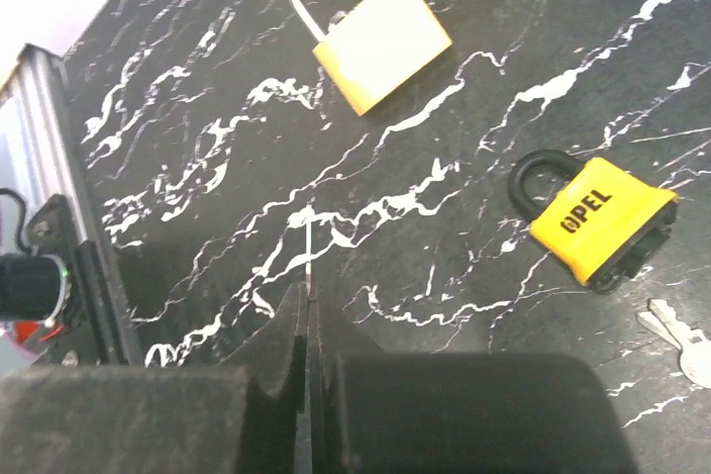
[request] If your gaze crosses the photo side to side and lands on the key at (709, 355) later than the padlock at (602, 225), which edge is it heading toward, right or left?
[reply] Right
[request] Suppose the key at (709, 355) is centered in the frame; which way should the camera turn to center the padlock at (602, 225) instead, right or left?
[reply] Left
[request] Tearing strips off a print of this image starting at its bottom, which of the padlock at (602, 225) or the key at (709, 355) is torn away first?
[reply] The key
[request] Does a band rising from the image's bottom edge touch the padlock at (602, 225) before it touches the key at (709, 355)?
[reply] No
